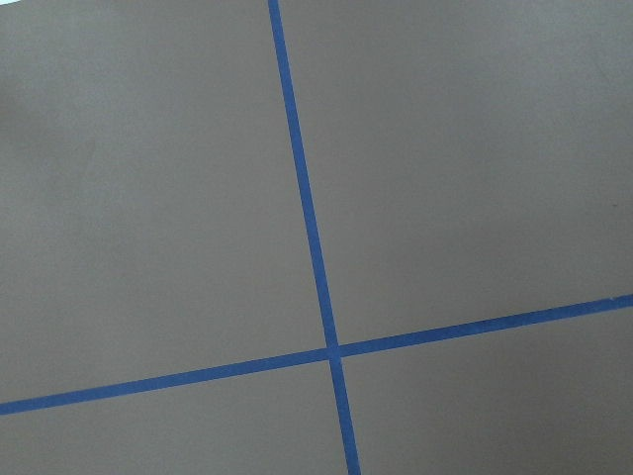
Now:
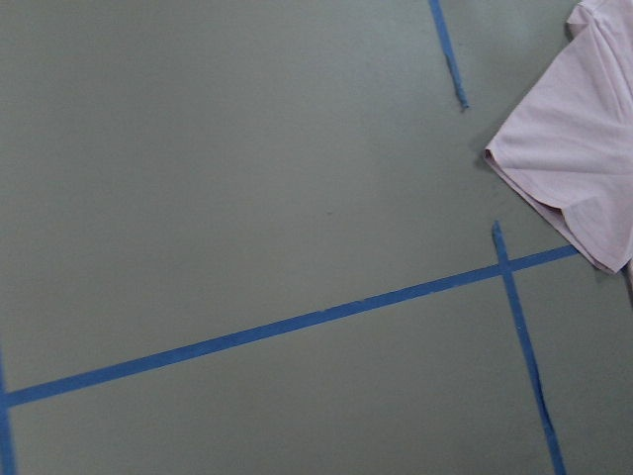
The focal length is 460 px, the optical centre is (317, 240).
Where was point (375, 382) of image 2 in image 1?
out of view
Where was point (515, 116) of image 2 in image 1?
out of view
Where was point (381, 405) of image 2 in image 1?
out of view
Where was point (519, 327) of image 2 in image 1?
out of view
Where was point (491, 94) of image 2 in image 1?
out of view
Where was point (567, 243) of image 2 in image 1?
out of view
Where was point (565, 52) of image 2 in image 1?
out of view
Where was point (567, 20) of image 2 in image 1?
out of view
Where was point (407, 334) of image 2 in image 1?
out of view
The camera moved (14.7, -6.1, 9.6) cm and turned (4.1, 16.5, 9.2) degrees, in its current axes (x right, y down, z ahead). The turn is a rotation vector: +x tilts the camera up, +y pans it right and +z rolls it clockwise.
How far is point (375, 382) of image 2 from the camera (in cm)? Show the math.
In image 1: out of view, so can't triangulate
Estimated depth ≈ 35.6 cm
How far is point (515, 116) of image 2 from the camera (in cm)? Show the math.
In image 1: out of view, so can't triangulate
Estimated depth ≈ 41.2 cm
